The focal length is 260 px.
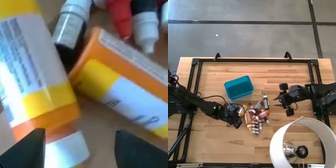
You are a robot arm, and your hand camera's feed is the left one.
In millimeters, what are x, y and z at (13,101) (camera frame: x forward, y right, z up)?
(115, -33, -8)

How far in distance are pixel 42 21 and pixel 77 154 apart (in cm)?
6.5

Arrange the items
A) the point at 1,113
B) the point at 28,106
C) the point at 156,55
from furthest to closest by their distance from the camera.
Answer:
the point at 156,55 > the point at 1,113 > the point at 28,106

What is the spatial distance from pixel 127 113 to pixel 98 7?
0.072 m

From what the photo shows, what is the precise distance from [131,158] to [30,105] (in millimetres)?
50

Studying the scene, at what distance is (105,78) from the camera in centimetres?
13.1

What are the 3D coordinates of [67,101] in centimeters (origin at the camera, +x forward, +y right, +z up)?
(11.9, -0.8, -0.8)

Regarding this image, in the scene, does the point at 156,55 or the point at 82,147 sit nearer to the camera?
the point at 82,147

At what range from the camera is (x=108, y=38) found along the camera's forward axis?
0.439 ft

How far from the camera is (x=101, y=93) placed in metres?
0.136

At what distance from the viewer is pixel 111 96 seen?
0.445ft

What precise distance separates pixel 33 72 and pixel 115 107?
52mm

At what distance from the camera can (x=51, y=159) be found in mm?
116

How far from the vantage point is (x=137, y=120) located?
146mm

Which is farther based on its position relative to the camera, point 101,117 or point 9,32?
point 101,117

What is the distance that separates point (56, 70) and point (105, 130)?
0.184 ft

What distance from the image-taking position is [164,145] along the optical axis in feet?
0.557

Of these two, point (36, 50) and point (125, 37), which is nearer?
point (36, 50)

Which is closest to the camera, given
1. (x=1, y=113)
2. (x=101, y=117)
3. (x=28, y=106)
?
(x=28, y=106)

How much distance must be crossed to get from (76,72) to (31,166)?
6.8cm

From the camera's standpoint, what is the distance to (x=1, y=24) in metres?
0.116

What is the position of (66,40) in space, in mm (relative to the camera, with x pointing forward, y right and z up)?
(142, -10, 24)

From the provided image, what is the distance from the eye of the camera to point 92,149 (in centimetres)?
15.0
